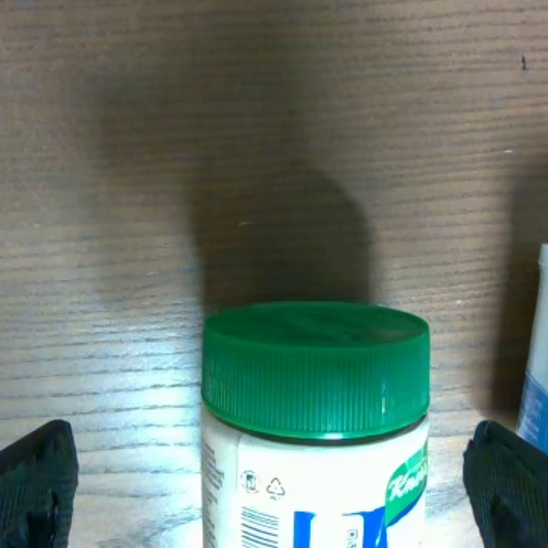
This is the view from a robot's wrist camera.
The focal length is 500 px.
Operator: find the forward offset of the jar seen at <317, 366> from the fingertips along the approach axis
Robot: About 2.7 centimeters along the axis.
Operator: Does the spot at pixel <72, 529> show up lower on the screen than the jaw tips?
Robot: Yes.
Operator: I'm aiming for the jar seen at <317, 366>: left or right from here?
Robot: For the jar seen at <317, 366>, it's right.
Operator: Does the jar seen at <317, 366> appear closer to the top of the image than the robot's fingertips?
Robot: Yes.
